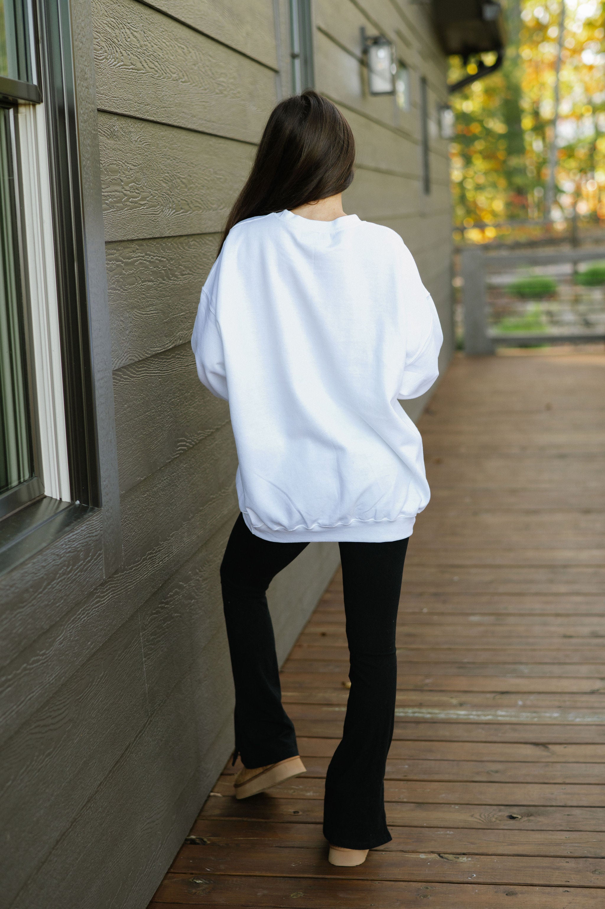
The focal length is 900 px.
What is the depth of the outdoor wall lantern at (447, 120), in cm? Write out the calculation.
Endpoints: (446, 105), (447, 139)
Physical size ≈ 34.7 cm
Size in the image = sqrt((447 - 446)^2 + (139 - 105)^2) = 34 px
Distance = focal length * physical size / size in the image = 900 * 34.7 / 34 = 918.5 cm
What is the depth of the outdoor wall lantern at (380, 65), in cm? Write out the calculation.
Endpoints: (377, 35), (383, 94)
Physical size ≈ 29.1 cm
Size in the image = sqrt((383 - 377)^2 + (94 - 35)^2) = 59 px
Distance = focal length * physical size / size in the image = 900 * 29.1 / 59 = 443.9 cm
